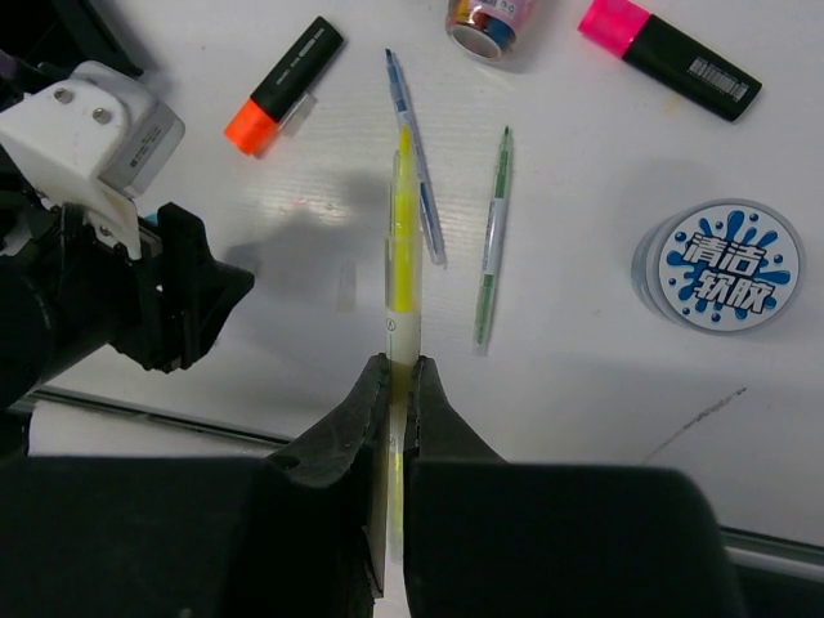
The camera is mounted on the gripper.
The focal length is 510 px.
**I need the length of the orange-capped highlighter seen at (x=285, y=85). (Unit: m)**
0.103 meters

**Which of the pink-orange tube and the green pen seen at (x=491, y=238) is the camera farther from?**
the green pen

**I'm curious how wide the orange-capped highlighter seen at (x=285, y=85) is. (Unit: m)**
0.025 meters

**Say which is more distant from the camera: the pink-capped highlighter seen at (x=670, y=50) or the orange-capped highlighter seen at (x=285, y=85).**
the orange-capped highlighter

**distance from camera to the thin yellow pen seen at (x=403, y=245)? (Unit: m)**
0.126 meters

